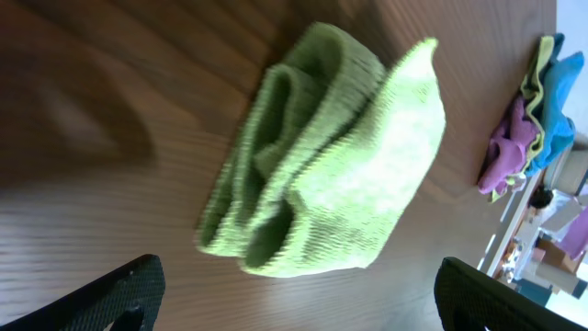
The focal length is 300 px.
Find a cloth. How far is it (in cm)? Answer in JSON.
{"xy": [335, 165], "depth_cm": 13.5}
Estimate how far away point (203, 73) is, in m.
0.122
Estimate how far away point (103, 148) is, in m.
0.107
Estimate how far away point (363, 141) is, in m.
0.131
